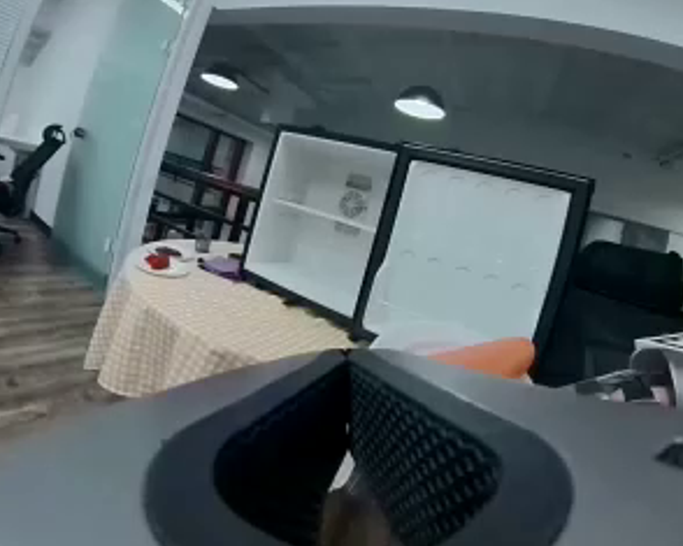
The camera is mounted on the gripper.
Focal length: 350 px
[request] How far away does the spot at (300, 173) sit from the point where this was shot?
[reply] I'd say 95.7 centimetres.
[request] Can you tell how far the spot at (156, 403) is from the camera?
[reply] Around 7.9 centimetres.
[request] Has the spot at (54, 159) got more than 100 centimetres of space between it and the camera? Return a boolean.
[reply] True
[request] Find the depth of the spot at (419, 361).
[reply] Looks like 10.6 centimetres.
